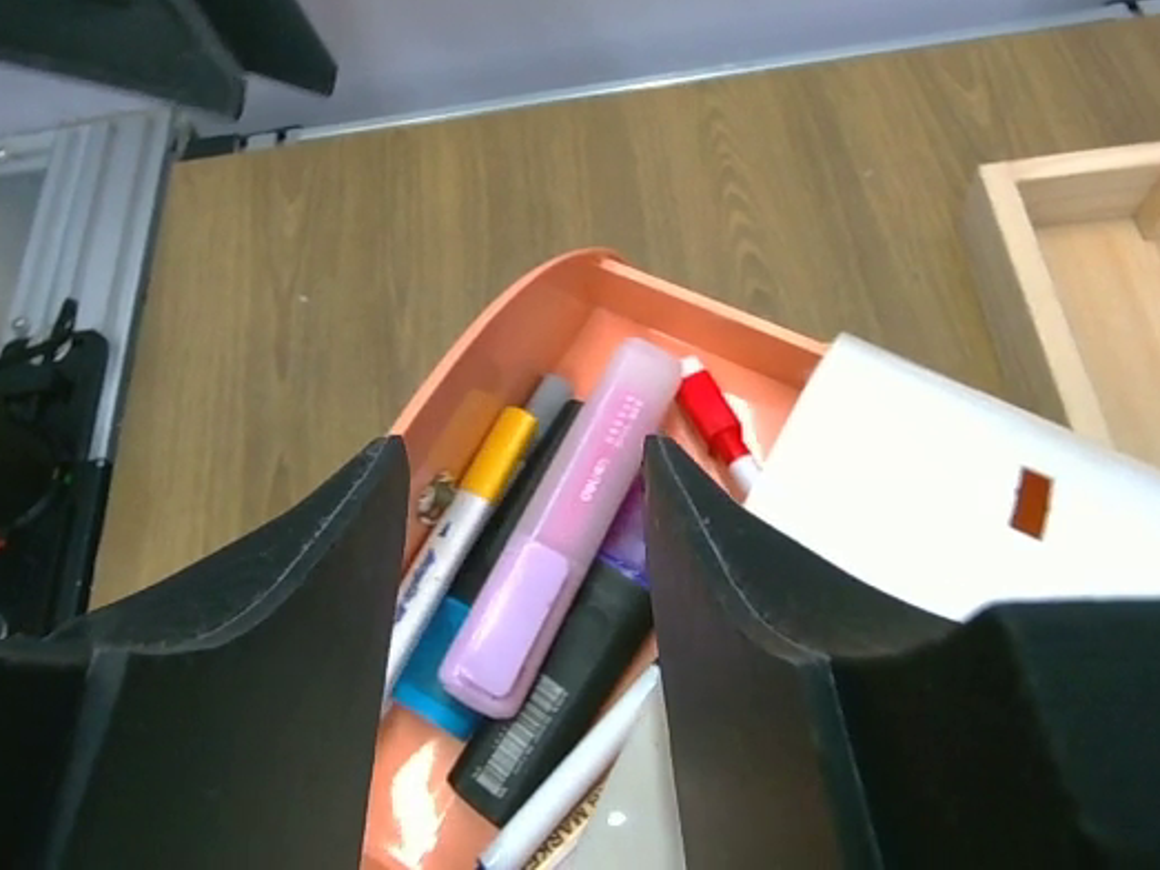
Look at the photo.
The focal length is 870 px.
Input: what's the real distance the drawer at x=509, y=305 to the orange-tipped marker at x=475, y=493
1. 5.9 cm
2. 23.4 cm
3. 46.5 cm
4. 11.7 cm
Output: 1
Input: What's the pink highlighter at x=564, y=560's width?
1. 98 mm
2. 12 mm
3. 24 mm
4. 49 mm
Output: 3
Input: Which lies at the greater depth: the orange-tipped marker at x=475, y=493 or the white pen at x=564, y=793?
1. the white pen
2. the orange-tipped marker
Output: 2
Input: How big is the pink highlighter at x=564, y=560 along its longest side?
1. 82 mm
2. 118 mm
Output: 2
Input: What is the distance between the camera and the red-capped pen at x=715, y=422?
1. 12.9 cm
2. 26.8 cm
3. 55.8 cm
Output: 2
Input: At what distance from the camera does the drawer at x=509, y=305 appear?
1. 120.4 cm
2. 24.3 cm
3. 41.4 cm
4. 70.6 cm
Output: 2
